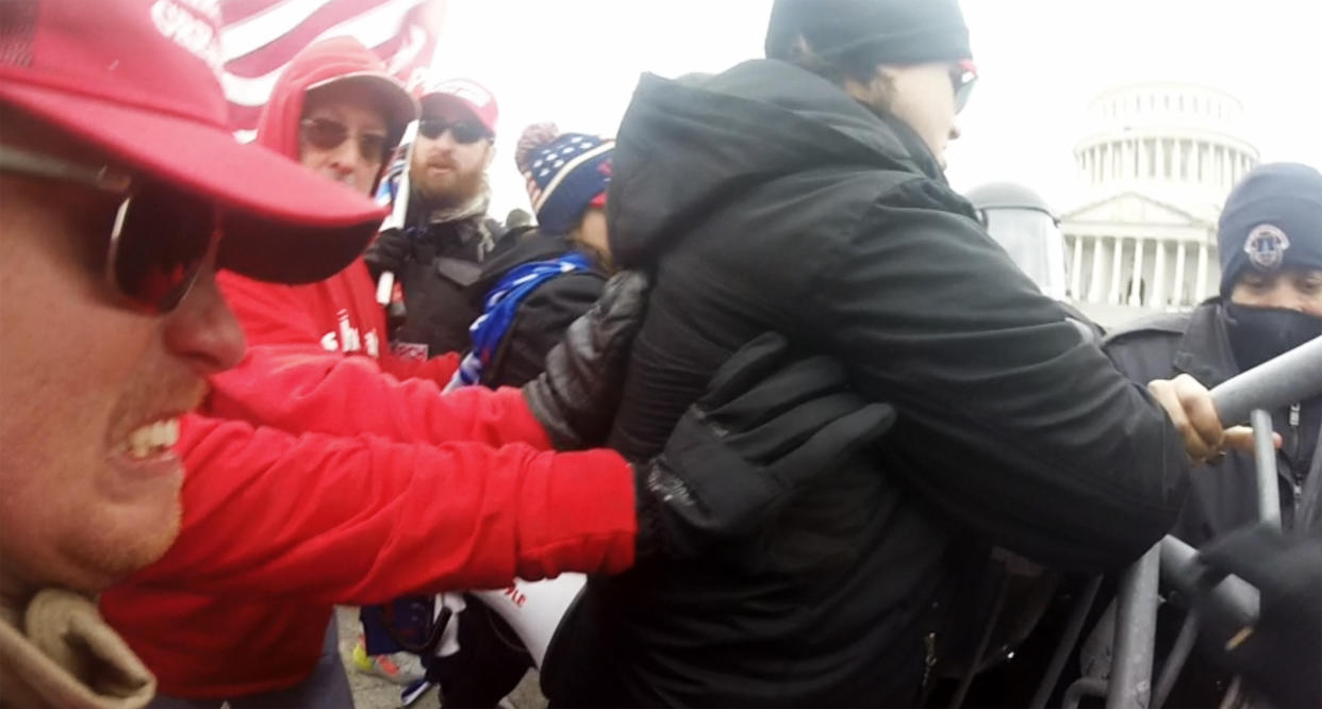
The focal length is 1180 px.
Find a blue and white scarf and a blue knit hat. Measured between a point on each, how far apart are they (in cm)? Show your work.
Blue and white scarf: at (507, 312), depth ≈ 261.7 cm
Blue knit hat: at (563, 174), depth ≈ 283.0 cm
Difference in the image plane ≈ 35.6 cm
Depth difference = 283.0 - 261.7 = 21.3 cm
Straight-line distance = √(difference in the image plane² + depth difference²) = √(35.6² + 21.3²) = 41.5 cm
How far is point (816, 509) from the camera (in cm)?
170.4
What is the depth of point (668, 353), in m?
1.765
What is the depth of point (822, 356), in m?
1.695
